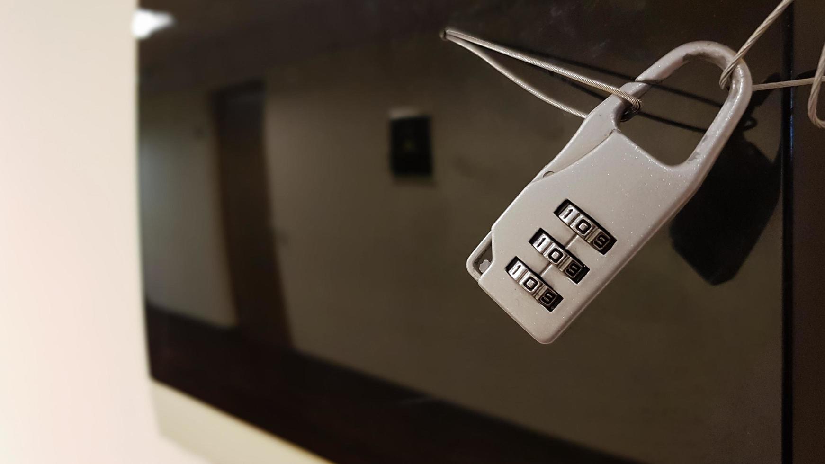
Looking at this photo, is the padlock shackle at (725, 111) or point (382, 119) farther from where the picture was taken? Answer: point (382, 119)
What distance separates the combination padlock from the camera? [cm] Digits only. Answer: 10.7
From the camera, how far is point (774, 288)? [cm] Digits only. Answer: 10.9
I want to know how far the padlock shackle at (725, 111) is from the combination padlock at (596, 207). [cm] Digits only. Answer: 2.8
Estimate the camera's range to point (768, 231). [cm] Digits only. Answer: 10.9
